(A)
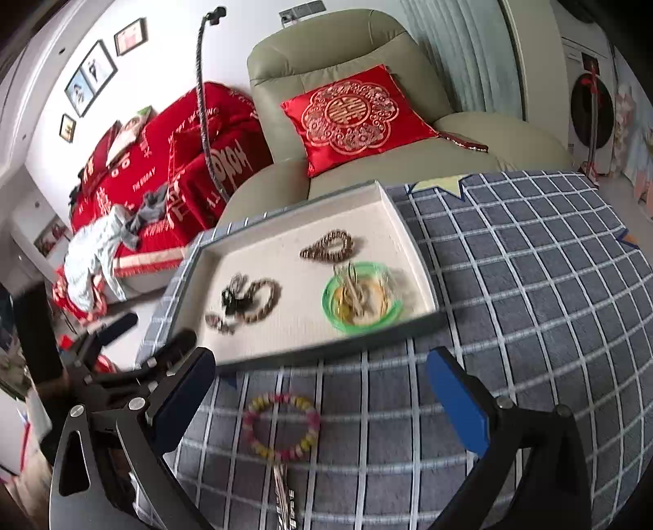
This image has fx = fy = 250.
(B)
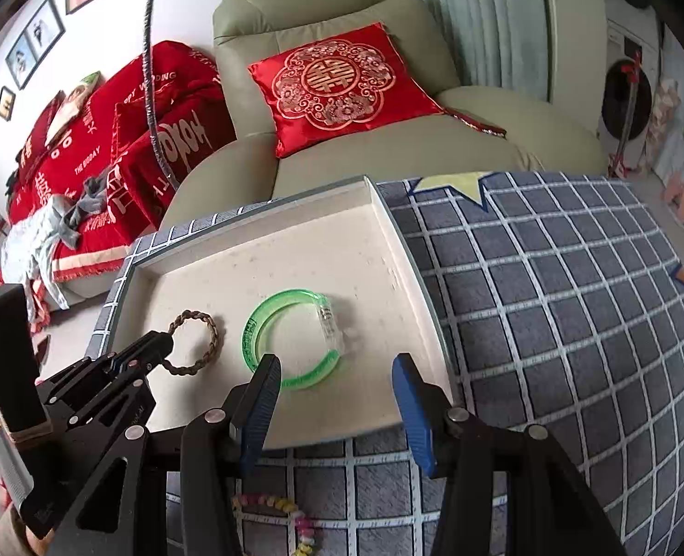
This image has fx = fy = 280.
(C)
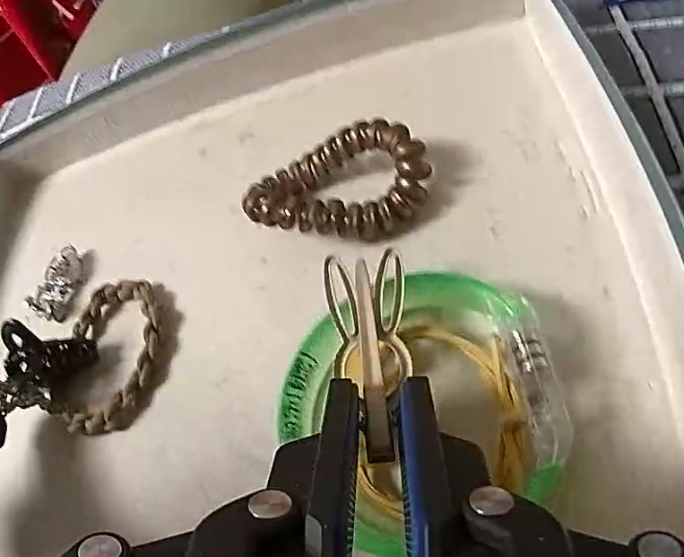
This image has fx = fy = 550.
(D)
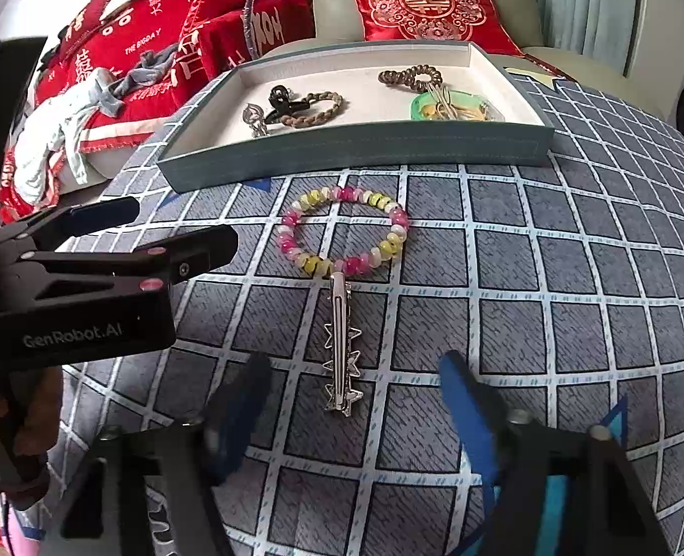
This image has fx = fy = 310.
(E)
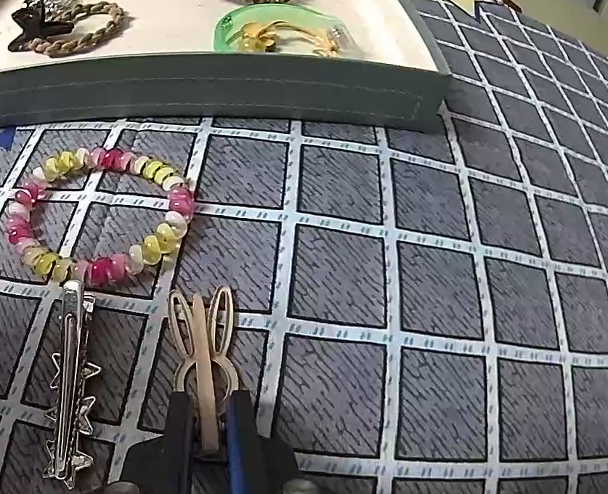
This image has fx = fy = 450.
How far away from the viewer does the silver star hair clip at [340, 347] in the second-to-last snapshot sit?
12.8 centimetres
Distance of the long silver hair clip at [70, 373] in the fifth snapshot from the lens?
11.4 centimetres
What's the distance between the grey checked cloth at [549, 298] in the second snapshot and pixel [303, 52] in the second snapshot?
79.6 centimetres
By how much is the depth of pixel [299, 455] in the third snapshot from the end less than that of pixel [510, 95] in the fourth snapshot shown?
10.6 centimetres
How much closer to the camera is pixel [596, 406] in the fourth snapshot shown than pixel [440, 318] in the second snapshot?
9.6 centimetres
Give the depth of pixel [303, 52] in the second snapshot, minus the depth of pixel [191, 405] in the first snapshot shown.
50.8 centimetres
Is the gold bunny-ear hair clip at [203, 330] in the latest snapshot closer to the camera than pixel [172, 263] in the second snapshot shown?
yes
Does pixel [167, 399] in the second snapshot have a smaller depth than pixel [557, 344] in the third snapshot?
no
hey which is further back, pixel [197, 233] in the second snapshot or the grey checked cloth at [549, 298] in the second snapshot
pixel [197, 233] in the second snapshot
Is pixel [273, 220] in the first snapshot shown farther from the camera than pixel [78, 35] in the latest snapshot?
yes
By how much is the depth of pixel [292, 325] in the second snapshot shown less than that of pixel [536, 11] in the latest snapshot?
36.2 centimetres
